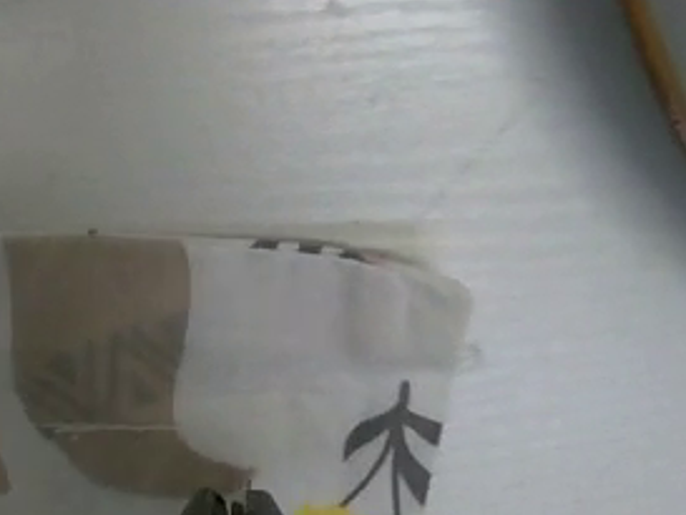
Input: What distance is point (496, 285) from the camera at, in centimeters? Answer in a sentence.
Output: Relative to the camera, point (496, 285) sits at a depth of 14.8 cm.
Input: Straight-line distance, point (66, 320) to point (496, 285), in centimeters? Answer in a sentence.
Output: Point (496, 285) lies at a distance from point (66, 320) of about 6.2 cm.
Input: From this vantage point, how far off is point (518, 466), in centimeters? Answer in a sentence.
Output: The distance from the camera to point (518, 466) is 15.8 cm.
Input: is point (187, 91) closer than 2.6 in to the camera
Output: no
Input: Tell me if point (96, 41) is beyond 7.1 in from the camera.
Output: no
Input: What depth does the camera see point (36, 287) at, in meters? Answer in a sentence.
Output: The z-distance from the camera to point (36, 287) is 0.133 m.
